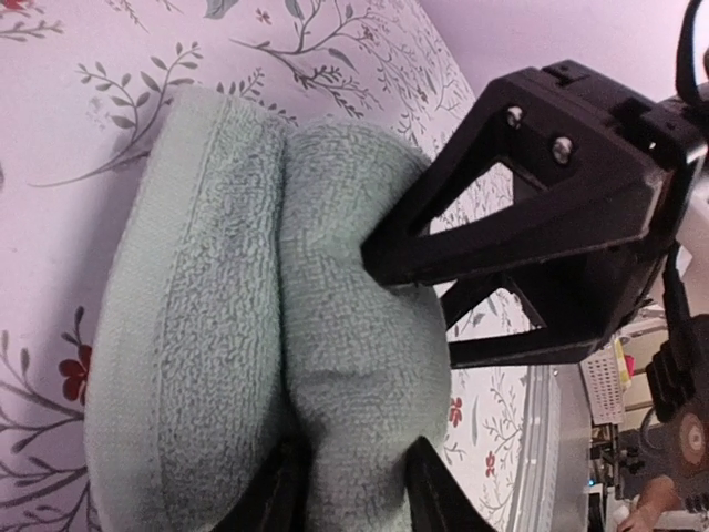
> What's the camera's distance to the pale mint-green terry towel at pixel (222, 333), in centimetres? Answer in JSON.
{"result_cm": 8.3}
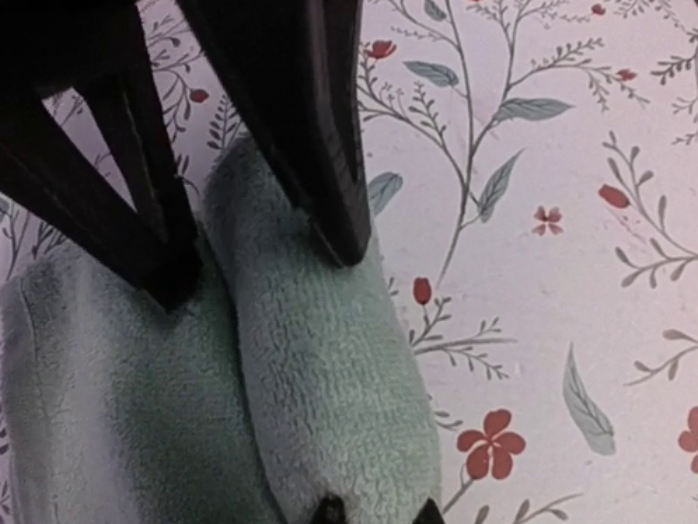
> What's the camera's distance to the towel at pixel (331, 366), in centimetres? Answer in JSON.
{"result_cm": 8.9}
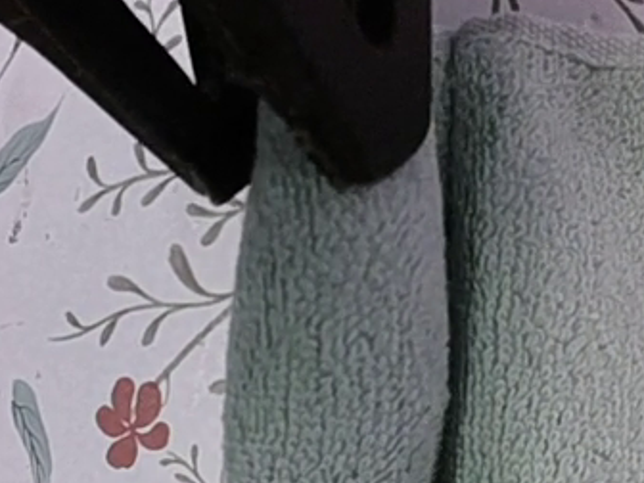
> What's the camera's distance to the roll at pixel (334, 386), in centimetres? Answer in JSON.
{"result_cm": 7.9}
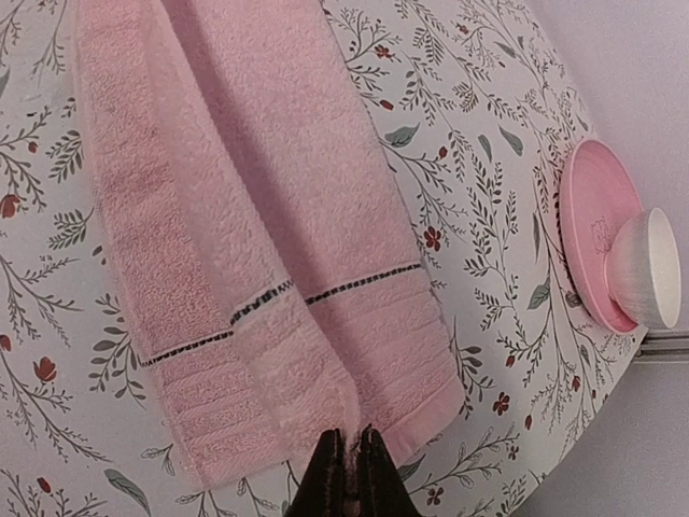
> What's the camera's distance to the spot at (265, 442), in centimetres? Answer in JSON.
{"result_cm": 15.3}
